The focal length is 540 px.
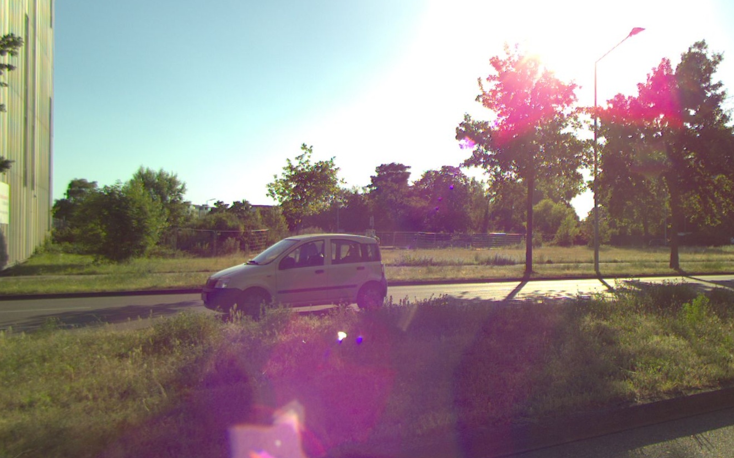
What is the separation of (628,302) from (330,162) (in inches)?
493

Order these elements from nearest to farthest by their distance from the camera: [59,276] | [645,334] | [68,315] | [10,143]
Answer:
[645,334] < [68,315] < [59,276] < [10,143]

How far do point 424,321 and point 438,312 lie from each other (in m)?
0.23

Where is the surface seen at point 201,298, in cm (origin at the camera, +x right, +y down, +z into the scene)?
(-386, 159, 1328)

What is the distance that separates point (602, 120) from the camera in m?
25.6

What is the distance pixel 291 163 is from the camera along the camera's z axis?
61.3 feet

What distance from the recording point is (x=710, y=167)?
2579cm

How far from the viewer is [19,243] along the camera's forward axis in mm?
28058

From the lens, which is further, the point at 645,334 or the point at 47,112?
the point at 47,112

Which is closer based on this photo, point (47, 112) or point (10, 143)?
point (10, 143)

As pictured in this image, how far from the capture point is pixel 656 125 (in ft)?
81.6

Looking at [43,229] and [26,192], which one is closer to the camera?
[26,192]

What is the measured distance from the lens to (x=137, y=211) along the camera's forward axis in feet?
91.8

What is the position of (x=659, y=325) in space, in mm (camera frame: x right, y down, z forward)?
(3955, 1256, 6966)

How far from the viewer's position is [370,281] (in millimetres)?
10671

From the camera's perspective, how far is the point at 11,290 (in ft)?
48.7

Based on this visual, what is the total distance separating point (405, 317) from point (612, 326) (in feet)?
8.80

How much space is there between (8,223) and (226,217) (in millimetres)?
20165

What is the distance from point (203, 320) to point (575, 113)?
17.9 metres

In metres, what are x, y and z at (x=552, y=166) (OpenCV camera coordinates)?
(7.88, -2.54, 22.27)

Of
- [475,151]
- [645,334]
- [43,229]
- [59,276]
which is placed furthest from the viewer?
[43,229]

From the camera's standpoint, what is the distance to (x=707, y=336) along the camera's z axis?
244 inches

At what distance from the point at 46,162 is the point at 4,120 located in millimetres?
13025
